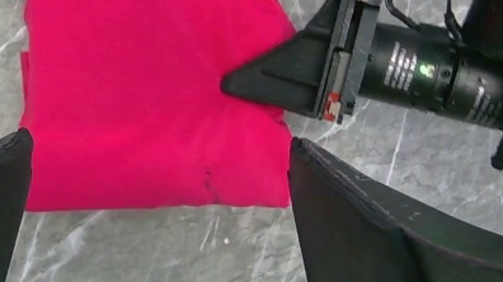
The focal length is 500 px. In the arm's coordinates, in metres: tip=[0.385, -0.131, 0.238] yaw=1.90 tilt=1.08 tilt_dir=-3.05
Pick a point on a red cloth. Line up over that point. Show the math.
Red cloth: at (142, 10)
Where the gripper would land: (49, 154)
Offset right in the picture ≈ 0.062 m
Offset up in the picture ≈ 0.108 m
Picture right, in the arm's axes = (cos(yaw), sin(yaw)) = (cos(1.90), sin(1.90)) = (-0.323, 0.946)
Picture up, in the arm's axes = (-sin(yaw), cos(yaw)) = (-0.946, -0.323)
Move = offset right × picture right + offset up × picture up = 0.062 × (-0.323, 0.946) + 0.108 × (-0.946, -0.323) = (-0.122, 0.024) m
Target = tip + move = (0.385, -0.131) + (-0.122, 0.024) = (0.263, -0.107) m
Distance to move = √((-0.122)² + 0.024²) = 0.124 m
Lined up already (within 0.02 m)? 0.124 ≥ 0.02, so no
